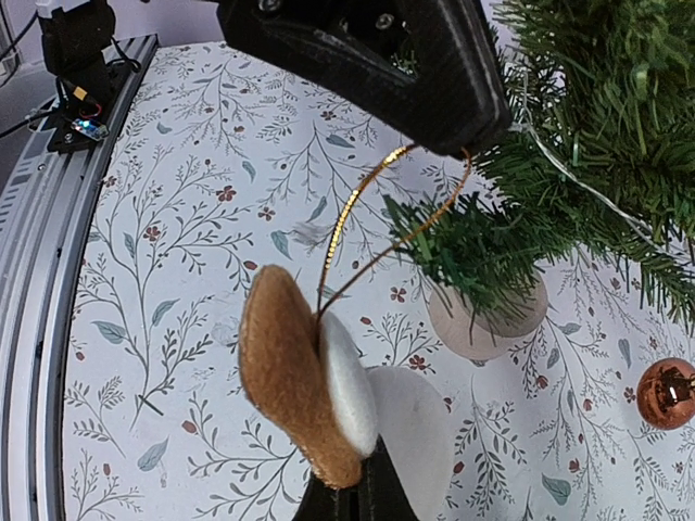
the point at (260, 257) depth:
29.3 cm
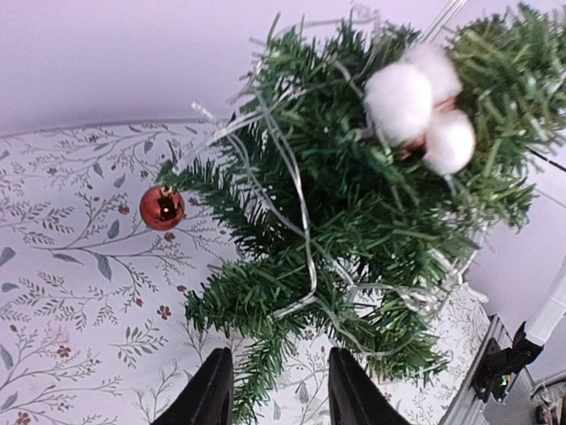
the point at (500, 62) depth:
9.0 cm
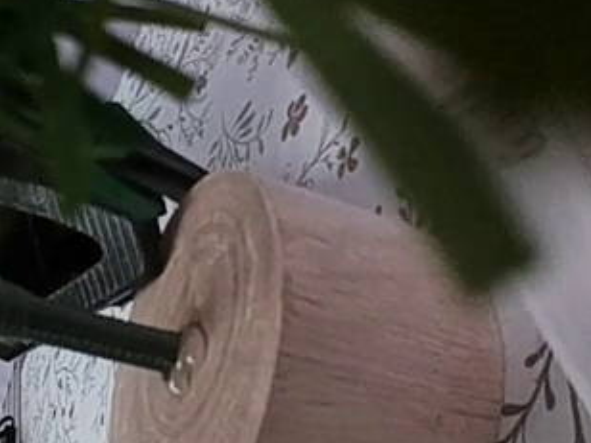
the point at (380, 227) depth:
12.3 cm
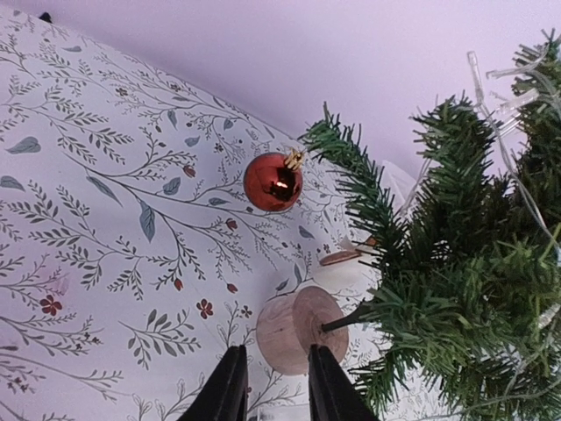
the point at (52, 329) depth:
14.4 cm
